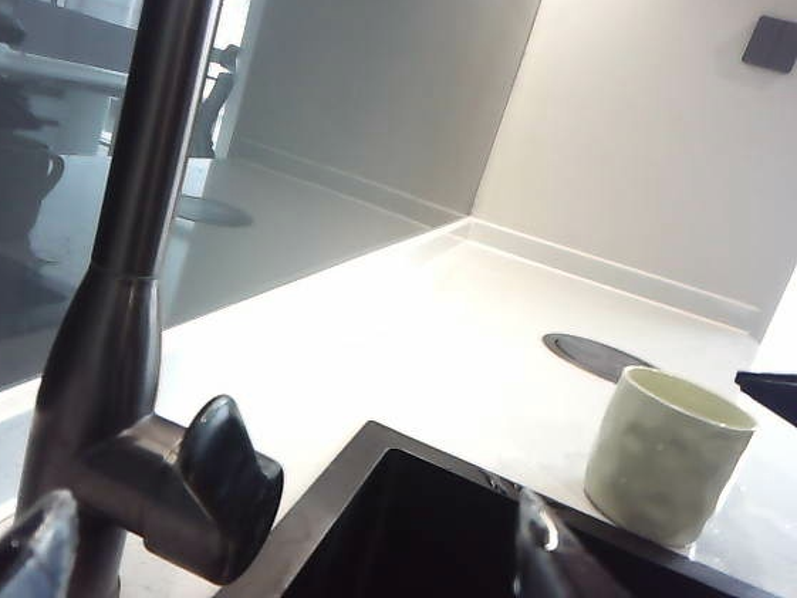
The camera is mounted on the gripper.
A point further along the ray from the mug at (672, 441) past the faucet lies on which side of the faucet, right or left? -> left
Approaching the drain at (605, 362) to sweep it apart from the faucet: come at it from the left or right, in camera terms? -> left
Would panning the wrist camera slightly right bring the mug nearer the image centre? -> yes
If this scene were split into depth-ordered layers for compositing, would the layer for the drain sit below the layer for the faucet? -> yes
